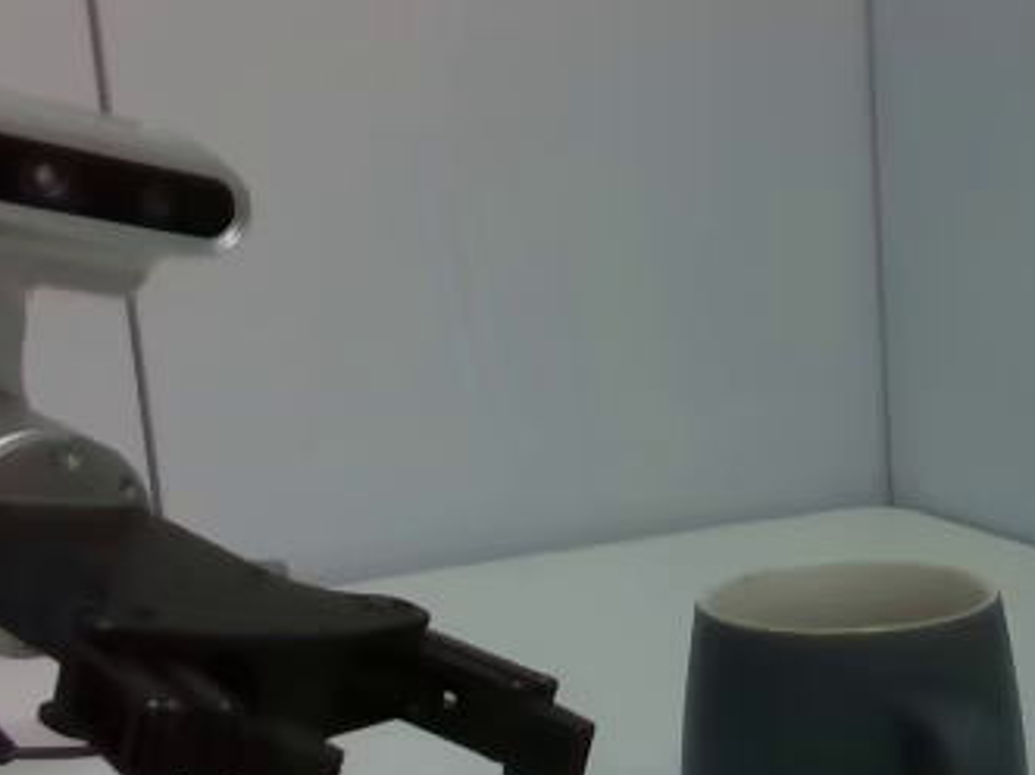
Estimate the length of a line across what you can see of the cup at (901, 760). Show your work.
Real size ~ 8.9 cm
Edges: (683, 760), (1027, 760)
Size in pixels = 1027 - 683 = 344 px
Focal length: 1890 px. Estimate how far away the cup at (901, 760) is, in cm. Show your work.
Depth = focal length * real size / size in pixels = 1890 * 8.9 / 344 = 48.9 cm
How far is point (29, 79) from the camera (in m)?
0.780
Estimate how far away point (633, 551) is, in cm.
92.3
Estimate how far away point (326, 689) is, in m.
0.428
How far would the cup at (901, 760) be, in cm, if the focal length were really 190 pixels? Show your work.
Depth = focal length * real size / size in pixels = 190 * 8.9 / 344 = 4.9 cm
